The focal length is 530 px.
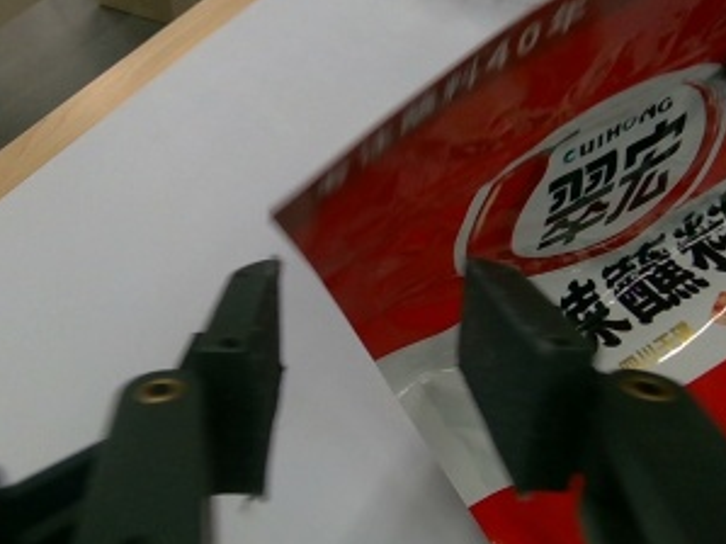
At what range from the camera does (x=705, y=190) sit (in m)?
0.221

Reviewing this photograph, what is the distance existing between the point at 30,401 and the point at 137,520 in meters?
0.238

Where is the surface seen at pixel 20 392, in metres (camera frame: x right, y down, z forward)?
(-0.167, 0.059, 0.242)

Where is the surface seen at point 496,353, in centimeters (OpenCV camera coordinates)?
(2.2, 1.4, 9.1)

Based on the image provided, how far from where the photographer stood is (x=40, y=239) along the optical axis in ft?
0.992

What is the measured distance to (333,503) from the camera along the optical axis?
0.655ft

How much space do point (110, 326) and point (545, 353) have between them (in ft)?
0.786

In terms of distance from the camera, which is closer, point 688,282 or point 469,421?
point 469,421

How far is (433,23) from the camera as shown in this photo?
382mm

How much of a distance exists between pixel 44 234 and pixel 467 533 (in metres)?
0.281

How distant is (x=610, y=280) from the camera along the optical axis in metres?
0.220

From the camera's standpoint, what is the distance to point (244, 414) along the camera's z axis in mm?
78

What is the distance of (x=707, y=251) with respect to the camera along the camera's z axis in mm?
225

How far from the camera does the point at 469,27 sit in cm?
37.1

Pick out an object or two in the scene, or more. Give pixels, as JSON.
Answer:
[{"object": "packet", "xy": [627, 163]}]

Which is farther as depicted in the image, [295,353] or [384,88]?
[384,88]

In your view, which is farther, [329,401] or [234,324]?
[329,401]

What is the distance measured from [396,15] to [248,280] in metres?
0.355
